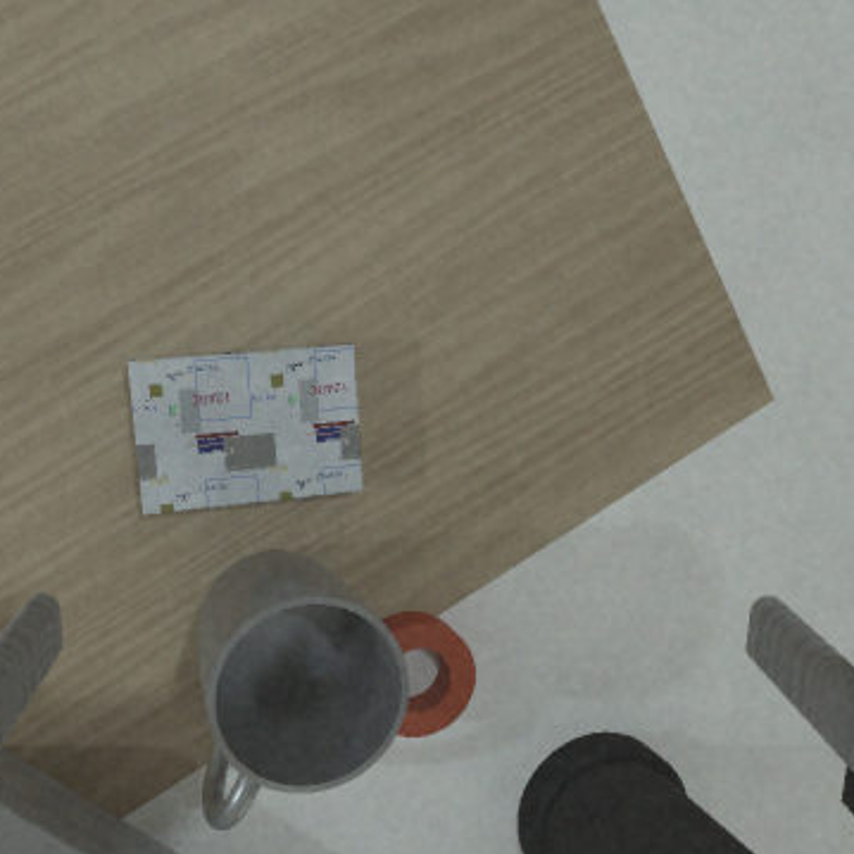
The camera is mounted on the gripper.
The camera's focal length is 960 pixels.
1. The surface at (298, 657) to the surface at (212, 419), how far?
12 centimetres.
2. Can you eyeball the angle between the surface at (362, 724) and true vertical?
1 deg.
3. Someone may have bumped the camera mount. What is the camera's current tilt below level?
71 deg.
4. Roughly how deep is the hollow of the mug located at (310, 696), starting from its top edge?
9 centimetres.
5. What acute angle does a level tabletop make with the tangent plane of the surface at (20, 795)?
90 deg.
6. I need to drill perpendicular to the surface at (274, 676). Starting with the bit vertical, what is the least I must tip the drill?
0 deg.
